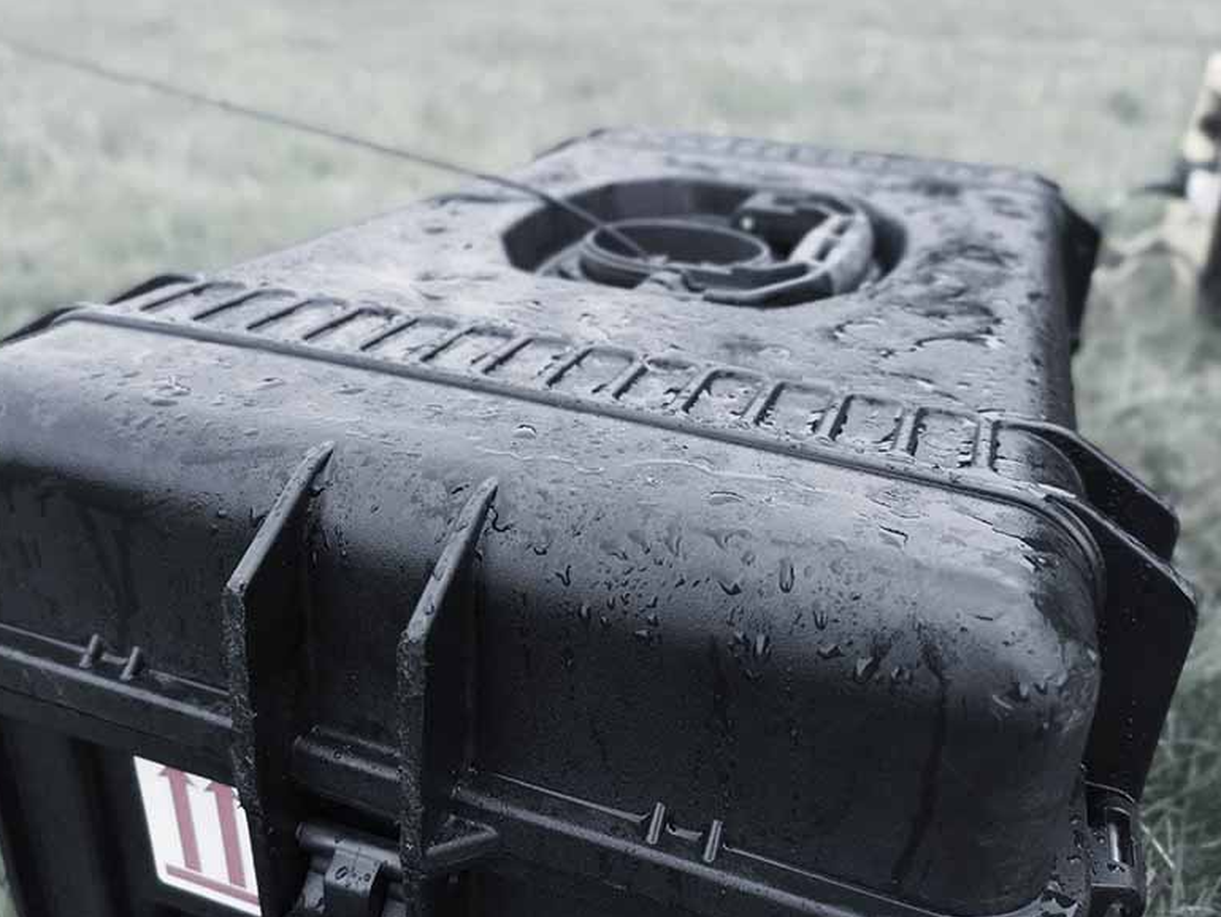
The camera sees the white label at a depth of 80.8 cm.
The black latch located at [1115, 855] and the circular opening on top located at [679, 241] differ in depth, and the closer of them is the black latch.
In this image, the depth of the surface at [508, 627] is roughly 70.0 cm.
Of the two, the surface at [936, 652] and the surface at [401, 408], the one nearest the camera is the surface at [936, 652].
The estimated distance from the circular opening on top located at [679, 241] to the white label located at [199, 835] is 50.9 cm.
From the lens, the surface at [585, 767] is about 70.8 cm away.
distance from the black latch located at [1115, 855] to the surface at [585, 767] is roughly 21.6 cm
